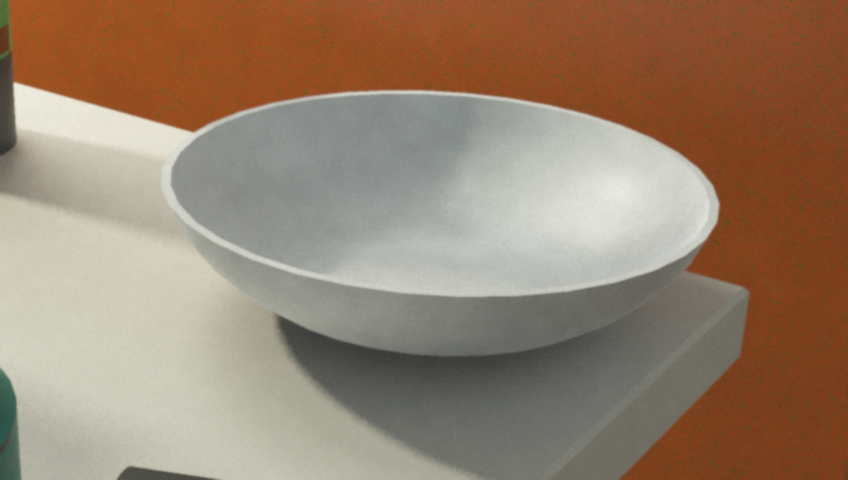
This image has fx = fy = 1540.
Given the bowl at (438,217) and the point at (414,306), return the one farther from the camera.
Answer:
bowl at (438,217)
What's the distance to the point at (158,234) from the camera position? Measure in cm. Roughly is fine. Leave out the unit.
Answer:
56
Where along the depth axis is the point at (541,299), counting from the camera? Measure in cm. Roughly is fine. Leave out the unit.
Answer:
43
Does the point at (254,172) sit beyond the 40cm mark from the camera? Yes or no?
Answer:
Yes.
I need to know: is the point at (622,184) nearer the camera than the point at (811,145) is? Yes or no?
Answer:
Yes.
